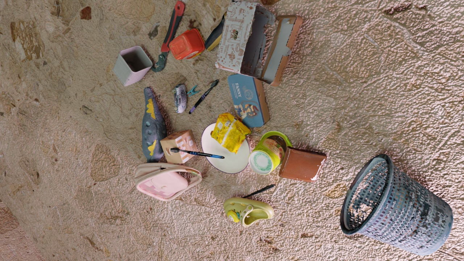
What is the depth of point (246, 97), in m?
0.97
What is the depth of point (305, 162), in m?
0.96
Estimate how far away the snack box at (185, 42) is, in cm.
103.2
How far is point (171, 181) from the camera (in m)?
1.19
